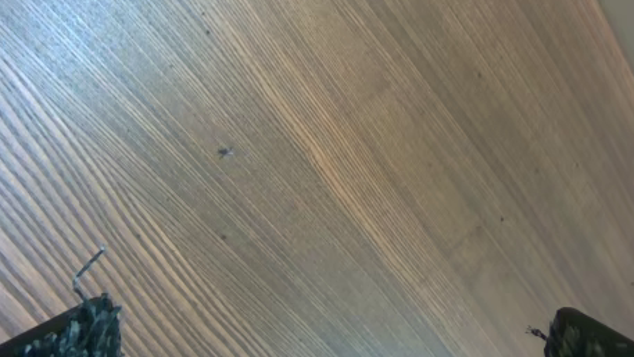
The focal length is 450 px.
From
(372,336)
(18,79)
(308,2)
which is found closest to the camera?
(18,79)

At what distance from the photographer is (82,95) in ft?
1.034

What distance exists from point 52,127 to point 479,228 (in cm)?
37.0

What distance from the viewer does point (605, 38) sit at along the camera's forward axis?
0.489 m

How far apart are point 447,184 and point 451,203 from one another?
0.75 inches

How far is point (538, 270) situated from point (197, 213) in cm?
35.2

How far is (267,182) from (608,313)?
0.429 m

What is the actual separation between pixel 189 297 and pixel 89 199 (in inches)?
3.96

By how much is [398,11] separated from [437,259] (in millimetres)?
230

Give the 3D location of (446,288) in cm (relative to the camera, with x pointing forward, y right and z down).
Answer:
(42.4, 12.3, 10.4)

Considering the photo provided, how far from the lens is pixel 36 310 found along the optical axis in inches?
12.23

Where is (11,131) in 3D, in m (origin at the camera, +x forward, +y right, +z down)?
(0.302, -0.200, -0.031)

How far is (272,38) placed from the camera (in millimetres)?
360

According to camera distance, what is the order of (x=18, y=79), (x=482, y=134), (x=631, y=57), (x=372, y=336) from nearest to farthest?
(x=18, y=79), (x=372, y=336), (x=482, y=134), (x=631, y=57)

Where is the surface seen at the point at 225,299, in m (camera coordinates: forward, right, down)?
(0.353, -0.070, 0.093)

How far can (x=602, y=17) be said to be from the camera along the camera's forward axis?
48.8 cm

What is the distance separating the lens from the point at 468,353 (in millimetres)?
435

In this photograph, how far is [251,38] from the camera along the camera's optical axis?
13.93 inches

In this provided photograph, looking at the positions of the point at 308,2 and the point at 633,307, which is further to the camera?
the point at 633,307

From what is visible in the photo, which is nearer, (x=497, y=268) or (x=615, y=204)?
(x=497, y=268)

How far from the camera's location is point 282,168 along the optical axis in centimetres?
36.5

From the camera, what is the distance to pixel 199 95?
34.2cm

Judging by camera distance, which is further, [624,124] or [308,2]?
[624,124]
